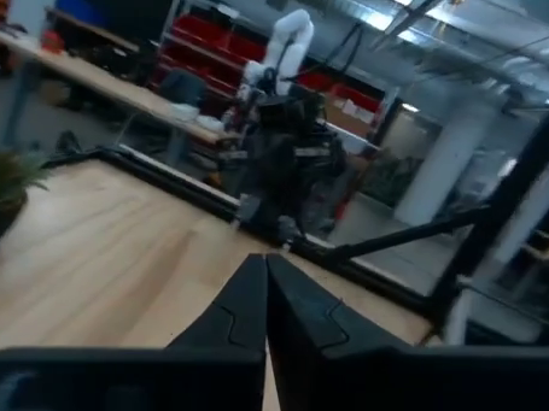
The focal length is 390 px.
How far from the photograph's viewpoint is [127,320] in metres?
0.366

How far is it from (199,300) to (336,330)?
41.8cm

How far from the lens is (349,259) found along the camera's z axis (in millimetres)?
808

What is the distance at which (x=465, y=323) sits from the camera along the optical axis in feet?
2.349

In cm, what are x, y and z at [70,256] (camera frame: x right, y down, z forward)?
(-22.9, 5.7, 41.5)

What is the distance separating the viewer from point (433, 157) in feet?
15.871

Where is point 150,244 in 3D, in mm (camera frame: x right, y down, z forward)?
(-174, 54, 529)

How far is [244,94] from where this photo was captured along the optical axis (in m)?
2.372

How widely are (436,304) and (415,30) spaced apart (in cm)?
454.1

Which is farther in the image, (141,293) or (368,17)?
(368,17)

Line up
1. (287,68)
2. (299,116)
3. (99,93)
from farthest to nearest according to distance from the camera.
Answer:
(287,68) > (99,93) > (299,116)

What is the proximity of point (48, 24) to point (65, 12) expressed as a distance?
230 mm

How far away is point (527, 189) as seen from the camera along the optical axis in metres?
0.715

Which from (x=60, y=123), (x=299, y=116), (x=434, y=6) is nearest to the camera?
(x=299, y=116)

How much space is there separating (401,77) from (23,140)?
401.9cm

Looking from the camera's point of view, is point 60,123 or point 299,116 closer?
point 299,116

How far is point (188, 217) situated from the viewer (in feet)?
2.269

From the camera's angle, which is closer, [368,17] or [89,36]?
[89,36]

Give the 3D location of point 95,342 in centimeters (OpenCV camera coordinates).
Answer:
(-15.4, 11.9, 31.9)

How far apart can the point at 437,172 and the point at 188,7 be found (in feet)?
11.186

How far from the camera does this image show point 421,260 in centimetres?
406.8

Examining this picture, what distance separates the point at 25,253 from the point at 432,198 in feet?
16.396

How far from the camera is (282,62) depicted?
7.597ft
